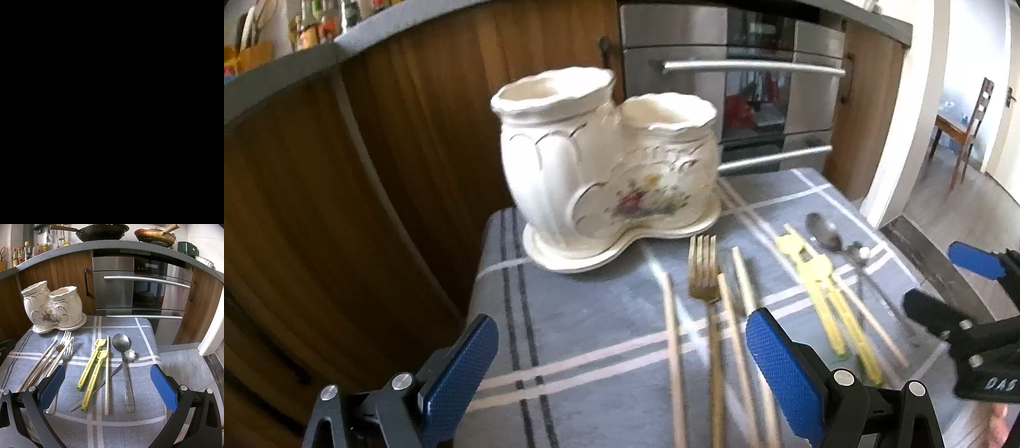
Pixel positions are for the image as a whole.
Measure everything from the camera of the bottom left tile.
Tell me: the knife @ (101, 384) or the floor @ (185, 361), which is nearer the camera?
the knife
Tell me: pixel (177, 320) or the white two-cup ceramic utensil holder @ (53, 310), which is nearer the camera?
the white two-cup ceramic utensil holder @ (53, 310)
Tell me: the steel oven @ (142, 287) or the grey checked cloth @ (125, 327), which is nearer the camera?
the grey checked cloth
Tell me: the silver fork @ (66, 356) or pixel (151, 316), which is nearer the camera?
the silver fork @ (66, 356)
